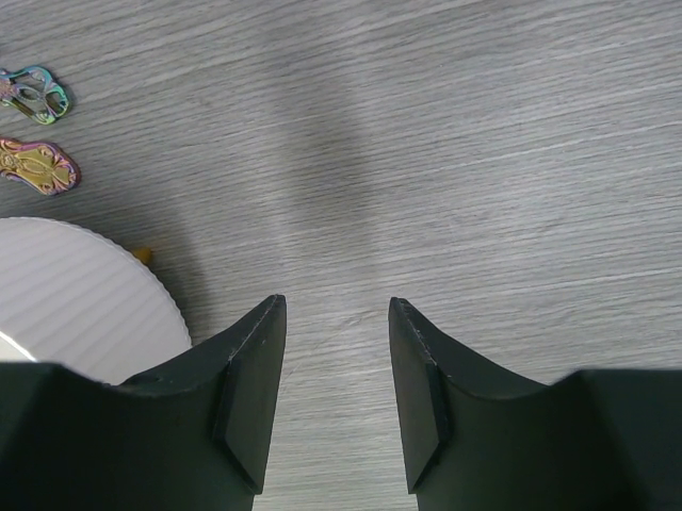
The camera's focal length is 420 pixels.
sideways alignment to the iridescent spoon @ (34, 164): 152 millimeters left
the iridescent spoon @ (34, 164) depth along approach from the gripper tips: 84 millimeters
